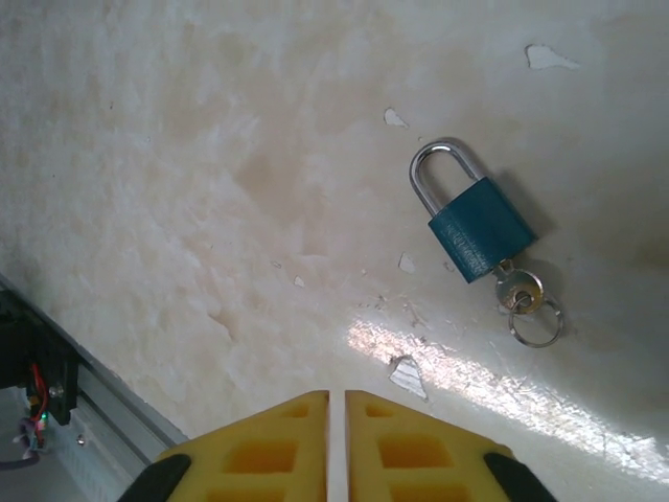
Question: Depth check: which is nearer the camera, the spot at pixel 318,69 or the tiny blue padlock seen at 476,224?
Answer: The tiny blue padlock seen at 476,224.

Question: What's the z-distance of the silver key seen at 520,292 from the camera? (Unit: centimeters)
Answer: Roughly 12.7cm from the viewpoint.

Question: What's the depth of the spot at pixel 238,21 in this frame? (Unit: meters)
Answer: The camera is 0.203m from the spot at pixel 238,21.

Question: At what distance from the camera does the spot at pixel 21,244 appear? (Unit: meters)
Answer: 0.428m, roughly.

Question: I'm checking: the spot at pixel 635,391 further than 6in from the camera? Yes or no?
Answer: no

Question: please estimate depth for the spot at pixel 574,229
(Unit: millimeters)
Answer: It's 119mm away.

